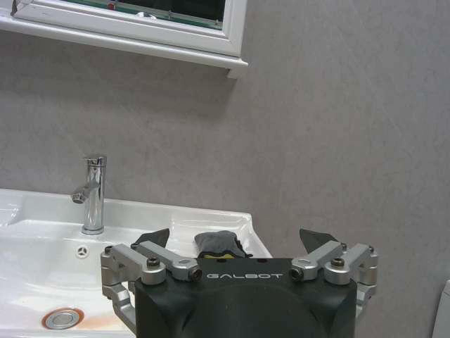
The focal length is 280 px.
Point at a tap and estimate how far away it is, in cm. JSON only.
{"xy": [89, 193], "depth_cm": 58.5}
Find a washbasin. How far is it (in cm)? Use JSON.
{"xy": [49, 260], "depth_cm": 60.0}
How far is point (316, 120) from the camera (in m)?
0.78
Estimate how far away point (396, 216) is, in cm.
84.7
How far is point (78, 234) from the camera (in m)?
0.65
